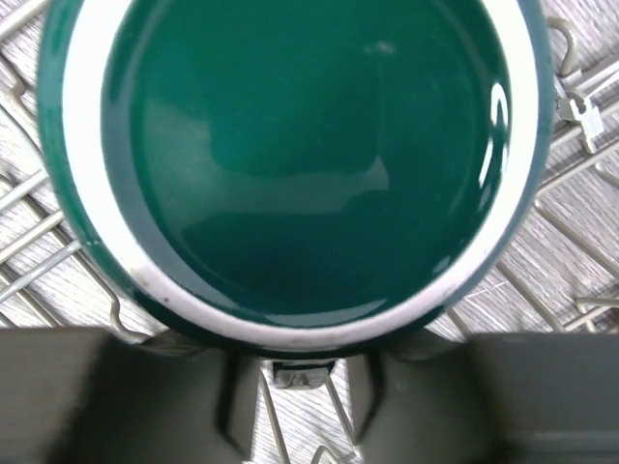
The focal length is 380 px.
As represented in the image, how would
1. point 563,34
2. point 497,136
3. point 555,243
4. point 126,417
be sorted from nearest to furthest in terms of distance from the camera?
point 126,417 < point 497,136 < point 563,34 < point 555,243

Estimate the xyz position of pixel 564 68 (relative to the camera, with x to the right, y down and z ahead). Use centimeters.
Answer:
(9.8, -6.4, 14.5)

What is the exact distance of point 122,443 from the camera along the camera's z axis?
3.8 cm

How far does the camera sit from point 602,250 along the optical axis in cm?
17.4

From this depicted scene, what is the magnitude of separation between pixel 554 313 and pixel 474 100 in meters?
0.165

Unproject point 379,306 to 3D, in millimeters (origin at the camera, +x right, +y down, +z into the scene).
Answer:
(12, 14, 68)

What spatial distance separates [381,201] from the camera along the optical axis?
6.4 cm

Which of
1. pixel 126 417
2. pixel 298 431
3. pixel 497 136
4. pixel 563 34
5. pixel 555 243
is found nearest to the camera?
pixel 126 417

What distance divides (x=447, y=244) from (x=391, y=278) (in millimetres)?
11

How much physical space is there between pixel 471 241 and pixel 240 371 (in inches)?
2.05

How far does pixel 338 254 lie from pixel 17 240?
14.7cm

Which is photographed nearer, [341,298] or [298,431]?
[341,298]

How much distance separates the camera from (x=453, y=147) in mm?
62

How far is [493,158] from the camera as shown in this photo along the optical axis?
0.061 m

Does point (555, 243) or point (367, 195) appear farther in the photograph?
point (555, 243)

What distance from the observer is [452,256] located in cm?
6.7

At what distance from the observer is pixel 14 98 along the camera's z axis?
0.135 m

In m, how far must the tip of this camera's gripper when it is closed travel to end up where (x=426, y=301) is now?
0.084

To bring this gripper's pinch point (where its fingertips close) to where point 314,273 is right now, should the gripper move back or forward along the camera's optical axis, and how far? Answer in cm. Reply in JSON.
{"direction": "back", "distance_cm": 8.4}

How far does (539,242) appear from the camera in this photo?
6.69 inches

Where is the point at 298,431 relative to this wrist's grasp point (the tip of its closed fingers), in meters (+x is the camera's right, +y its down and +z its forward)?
(-0.004, 0.085, 0.044)

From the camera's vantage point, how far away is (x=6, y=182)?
0.143m

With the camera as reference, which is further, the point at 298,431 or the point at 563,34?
the point at 298,431

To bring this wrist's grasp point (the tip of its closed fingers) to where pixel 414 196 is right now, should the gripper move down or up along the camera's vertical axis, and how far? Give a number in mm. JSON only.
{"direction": "up", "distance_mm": 24}

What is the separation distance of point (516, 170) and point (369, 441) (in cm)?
5.6

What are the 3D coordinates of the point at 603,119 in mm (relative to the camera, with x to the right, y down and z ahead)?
(120, -46, 154)
